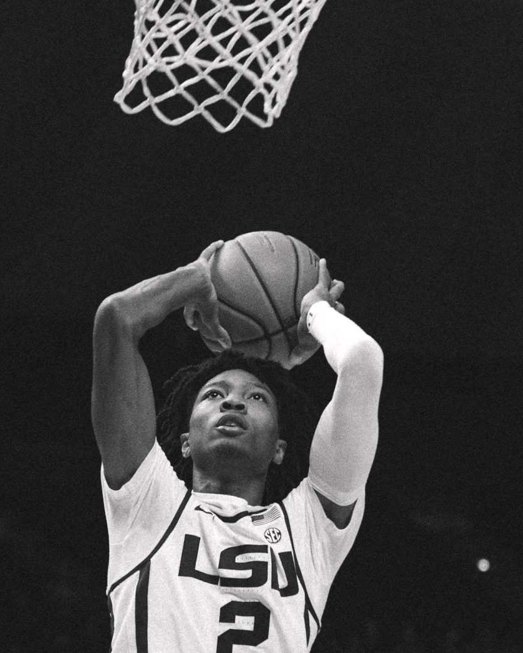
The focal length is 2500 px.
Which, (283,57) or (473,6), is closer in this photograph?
(283,57)

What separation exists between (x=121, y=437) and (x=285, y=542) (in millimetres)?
463

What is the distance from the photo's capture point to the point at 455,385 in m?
18.2

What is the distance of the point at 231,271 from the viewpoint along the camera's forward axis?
5.92 m

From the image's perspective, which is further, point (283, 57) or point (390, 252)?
point (390, 252)

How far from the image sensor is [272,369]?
6.18 metres

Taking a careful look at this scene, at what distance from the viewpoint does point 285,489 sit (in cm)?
672

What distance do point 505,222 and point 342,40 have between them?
69.0 inches

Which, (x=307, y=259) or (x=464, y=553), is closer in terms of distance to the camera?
(x=307, y=259)

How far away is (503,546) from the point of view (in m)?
19.2

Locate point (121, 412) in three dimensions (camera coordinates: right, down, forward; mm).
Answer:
(-326, 199, 5803)

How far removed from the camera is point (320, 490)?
19.8 ft

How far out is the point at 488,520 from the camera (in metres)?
19.3

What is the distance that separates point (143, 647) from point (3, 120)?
1109 centimetres

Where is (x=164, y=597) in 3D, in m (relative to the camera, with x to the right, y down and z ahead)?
(-0.22, 0.62, 5.72)

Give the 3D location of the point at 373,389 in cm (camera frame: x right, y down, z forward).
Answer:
(27, 15, 593)

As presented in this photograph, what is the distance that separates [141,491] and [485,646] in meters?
12.9

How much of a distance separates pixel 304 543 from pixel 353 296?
11.5m

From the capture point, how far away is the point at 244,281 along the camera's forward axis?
591 centimetres

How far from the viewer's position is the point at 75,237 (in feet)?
56.0

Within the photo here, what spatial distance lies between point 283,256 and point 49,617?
1159cm
